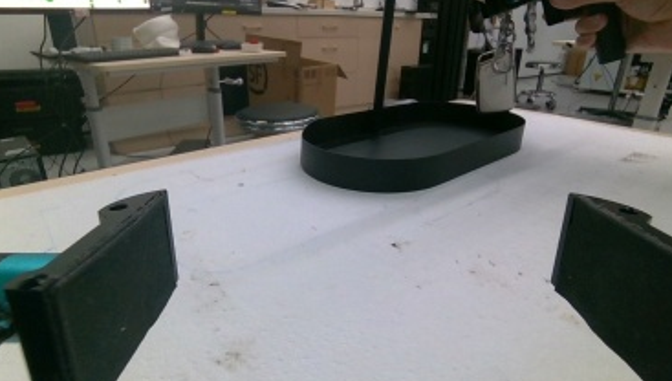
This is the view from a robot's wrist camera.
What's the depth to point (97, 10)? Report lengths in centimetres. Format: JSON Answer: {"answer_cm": 142.1}
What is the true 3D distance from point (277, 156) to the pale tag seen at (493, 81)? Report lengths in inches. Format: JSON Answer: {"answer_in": 9.5}
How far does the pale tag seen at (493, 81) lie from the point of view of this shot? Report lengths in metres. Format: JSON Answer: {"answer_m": 0.420}
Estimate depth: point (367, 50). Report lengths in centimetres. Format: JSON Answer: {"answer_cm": 308.4}
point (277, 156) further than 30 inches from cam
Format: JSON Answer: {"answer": false}
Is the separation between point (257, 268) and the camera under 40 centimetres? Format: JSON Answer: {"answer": true}
